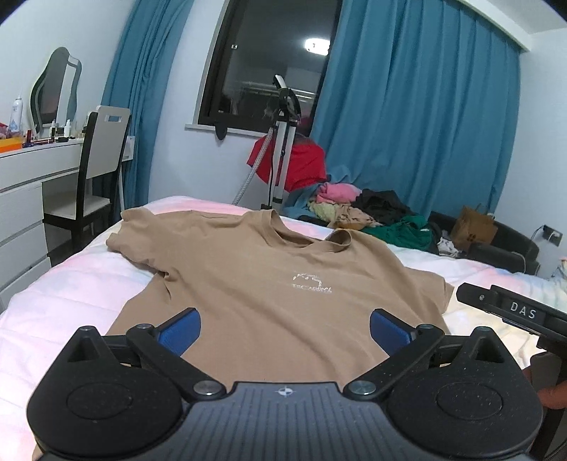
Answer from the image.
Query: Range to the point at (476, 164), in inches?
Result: The depth is 60.3in.
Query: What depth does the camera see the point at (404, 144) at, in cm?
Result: Approximately 152.4cm.
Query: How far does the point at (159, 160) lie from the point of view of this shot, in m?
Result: Maybe 1.625m.
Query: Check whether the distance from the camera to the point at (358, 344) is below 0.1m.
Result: no
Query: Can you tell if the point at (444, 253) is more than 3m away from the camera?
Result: no
